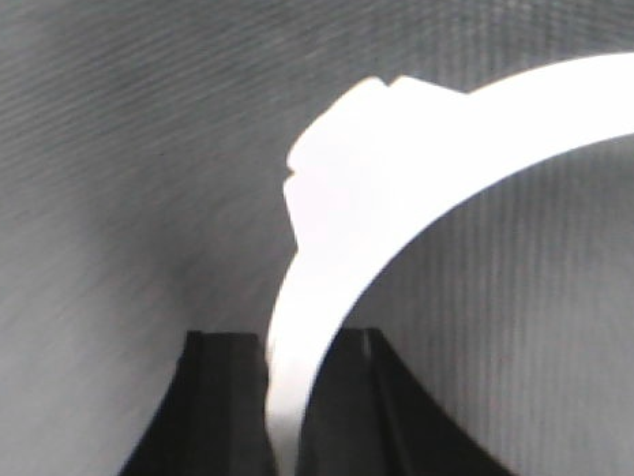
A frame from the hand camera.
[request] In this picture, how far from the camera is the point at (x=322, y=347)? I need it in mm. Tell me briefly.
[reply] Looks like 100 mm.
[request] Looking at this photo, is the point at (x=435, y=367) or the point at (x=45, y=289) farther from where the picture was taken? Answer in a sentence.
[reply] The more distant is the point at (x=435, y=367).
[request] Estimate the camera's range to the point at (x=486, y=381). I need it in mm. Tell me briefly.
[reply] Close to 159 mm.
